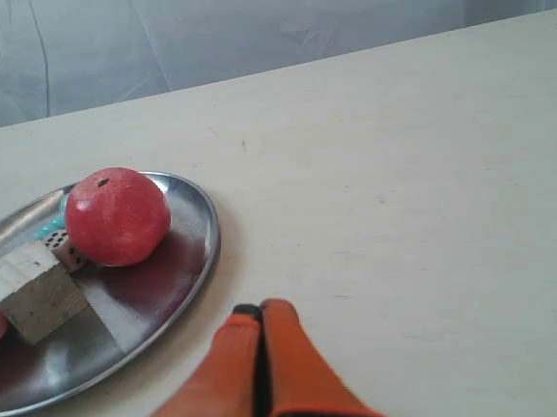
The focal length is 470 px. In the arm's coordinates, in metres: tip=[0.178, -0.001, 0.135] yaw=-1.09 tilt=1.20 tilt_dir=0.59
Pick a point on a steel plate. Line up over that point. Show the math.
Steel plate: at (209, 242)
Spot straight below the gripper: below the image
Gap right in the image ≈ -0.088 m
Gap up in the image ≈ 0.213 m
Image right, in the arm's axes = (cos(yaw), sin(yaw)) = (cos(-1.09), sin(-1.09)) = (0.462, -0.887)
Image up, in the arm's axes = (-sin(yaw), cos(yaw)) = (0.887, 0.462)
Move = gap right · image right + gap up · image up = -0.088 · (0.462, -0.887) + 0.213 · (0.887, 0.462) = (0.148, 0.176) m
Goal = tip + move = (0.178, -0.001) + (0.148, 0.176) = (0.326, 0.175) m
Distance to move = √(0.148² + 0.176²) = 0.230 m
Lined up already (within 0.02 m)? 0.230 ≥ 0.02, so no
